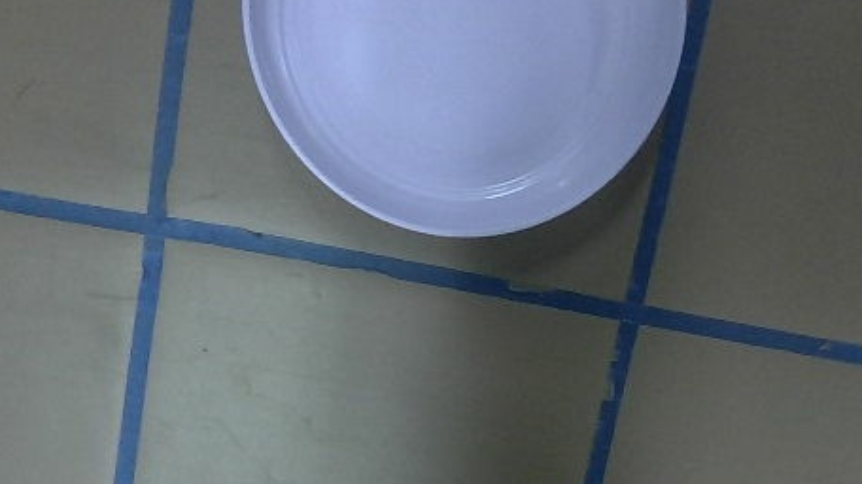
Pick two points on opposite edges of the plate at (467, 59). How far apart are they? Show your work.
Real span ≈ 19.4 cm
Edges: (252, 68), (675, 68)
Span in the image = 675 − 252 = 423 px
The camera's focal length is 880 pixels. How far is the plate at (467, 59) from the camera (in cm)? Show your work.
Depth = focal length × real span / span in the image = 880 × 19.4 / 423 = 40.4 cm
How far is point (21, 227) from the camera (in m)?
0.434
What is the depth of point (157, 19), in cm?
41.8
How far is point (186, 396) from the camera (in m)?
0.451
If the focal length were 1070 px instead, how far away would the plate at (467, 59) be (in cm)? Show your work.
Depth = focal length × real span / span in the image = 1070 × 19.4 / 423 = 49.1 cm
